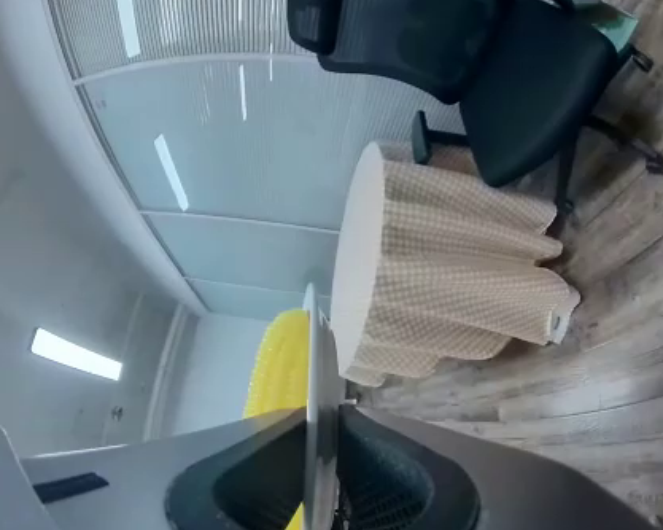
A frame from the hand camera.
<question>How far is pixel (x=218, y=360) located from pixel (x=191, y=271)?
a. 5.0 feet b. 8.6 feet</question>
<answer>a</answer>
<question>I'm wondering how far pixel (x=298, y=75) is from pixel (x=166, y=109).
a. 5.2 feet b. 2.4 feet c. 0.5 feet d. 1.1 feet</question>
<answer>b</answer>
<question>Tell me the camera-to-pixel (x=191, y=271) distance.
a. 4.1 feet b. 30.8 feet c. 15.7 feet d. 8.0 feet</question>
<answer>d</answer>
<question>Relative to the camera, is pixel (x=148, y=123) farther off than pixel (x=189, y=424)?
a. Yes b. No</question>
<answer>b</answer>
